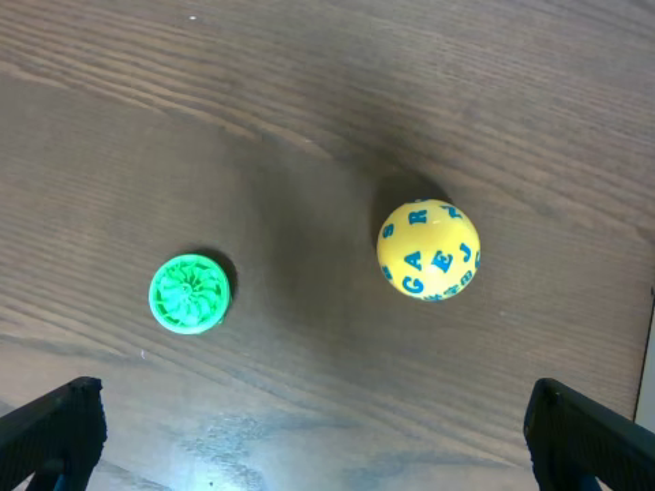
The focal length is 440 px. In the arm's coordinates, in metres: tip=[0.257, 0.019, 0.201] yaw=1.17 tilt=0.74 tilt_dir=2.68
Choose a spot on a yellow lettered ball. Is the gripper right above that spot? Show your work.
Yellow lettered ball: at (429, 247)
Where the gripper would land: (289, 384)
Gap right in the image ≈ 0.079 m
Gap up in the image ≈ 0.079 m
Image right, in the arm's axes = (cos(yaw), sin(yaw)) = (cos(1.17), sin(1.17)) = (0.390, 0.921)
Image up, in the arm's axes = (-sin(yaw), cos(yaw)) = (-0.921, 0.390)
Move = gap right * image right + gap up * image up = 0.079 * (0.390, 0.921) + 0.079 * (-0.921, 0.390) = (-0.042, 0.104) m
New position = tip + move = (0.257, 0.019) + (-0.042, 0.104) = (0.215, 0.123) m
Length of the move = sqrt((-0.042)^2 + 0.104^2) = 0.112 m
Lined up (within 0.02 m)? 0.112 >= 0.02, so no
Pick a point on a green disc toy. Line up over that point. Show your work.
Green disc toy: at (188, 292)
Where the gripper would land: (289, 384)
Gap right in the image ≈ -0.066 m
Gap up in the image ≈ 0.057 m
Image right, in the arm's axes = (cos(yaw), sin(yaw)) = (cos(1.17), sin(1.17)) = (0.390, 0.921)
Image up, in the arm's axes = (-sin(yaw), cos(yaw)) = (-0.921, 0.390)
Move = gap right * image right + gap up * image up = -0.066 * (0.390, 0.921) + 0.057 * (-0.921, 0.390) = (-0.078, -0.039) m
New position = tip + move = (0.257, 0.019) + (-0.078, -0.039) = (0.179, -0.020) m
Length of the move = sqrt((-0.078)^2 + (-0.039)^2) = 0.087 m
Lined up before moving (within 0.02 m)? 0.087 >= 0.02, so no
